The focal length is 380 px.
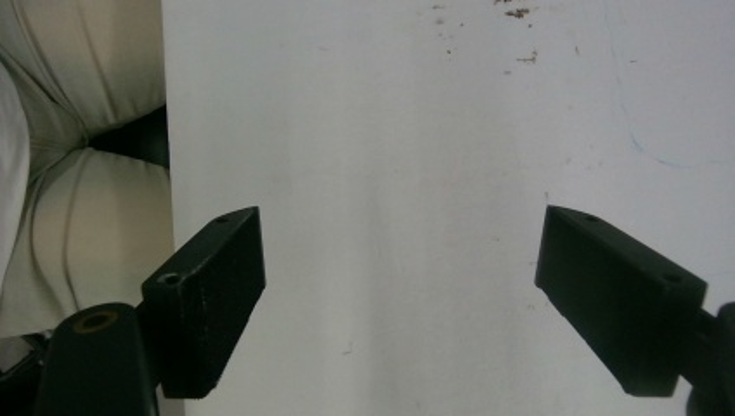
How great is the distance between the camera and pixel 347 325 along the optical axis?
0.737 feet

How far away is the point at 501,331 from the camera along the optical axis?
0.747 ft

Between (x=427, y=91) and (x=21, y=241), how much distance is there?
0.361 metres

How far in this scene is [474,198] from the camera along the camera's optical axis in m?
0.237

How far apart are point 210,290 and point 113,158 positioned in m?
0.391

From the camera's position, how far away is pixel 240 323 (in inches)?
3.40

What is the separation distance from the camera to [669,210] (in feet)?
0.790

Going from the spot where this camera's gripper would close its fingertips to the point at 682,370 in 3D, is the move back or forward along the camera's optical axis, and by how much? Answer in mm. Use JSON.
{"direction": "back", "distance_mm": 45}

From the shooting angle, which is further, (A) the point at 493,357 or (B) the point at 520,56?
(B) the point at 520,56

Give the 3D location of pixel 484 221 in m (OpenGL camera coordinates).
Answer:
(0.073, -0.008, -0.235)

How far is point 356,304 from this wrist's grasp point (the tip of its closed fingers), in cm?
12.6

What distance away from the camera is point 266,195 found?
0.232 m

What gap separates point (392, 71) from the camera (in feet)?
0.802

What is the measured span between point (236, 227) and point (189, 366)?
0.030m

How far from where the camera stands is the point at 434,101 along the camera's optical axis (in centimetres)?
24.3

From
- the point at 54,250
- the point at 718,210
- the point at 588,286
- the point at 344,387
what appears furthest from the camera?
the point at 54,250

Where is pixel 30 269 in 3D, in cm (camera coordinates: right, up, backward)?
(-29.3, -5.4, -32.6)

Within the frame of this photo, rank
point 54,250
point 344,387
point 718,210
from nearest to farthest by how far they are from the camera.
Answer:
1. point 344,387
2. point 718,210
3. point 54,250

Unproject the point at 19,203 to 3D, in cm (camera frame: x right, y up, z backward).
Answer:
(-29.8, 0.3, -32.1)

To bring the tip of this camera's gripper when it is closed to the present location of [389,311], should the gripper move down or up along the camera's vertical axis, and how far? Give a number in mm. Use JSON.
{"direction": "down", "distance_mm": 56}

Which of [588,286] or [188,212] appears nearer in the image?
[588,286]

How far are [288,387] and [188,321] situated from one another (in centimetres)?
17.5

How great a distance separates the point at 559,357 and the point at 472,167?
0.419ft

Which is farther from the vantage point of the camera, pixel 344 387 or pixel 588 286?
pixel 344 387

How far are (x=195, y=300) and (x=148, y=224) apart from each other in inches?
12.91

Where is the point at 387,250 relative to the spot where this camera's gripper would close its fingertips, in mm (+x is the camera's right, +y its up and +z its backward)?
(4, -20, -119)

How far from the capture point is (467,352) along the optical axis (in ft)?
0.740
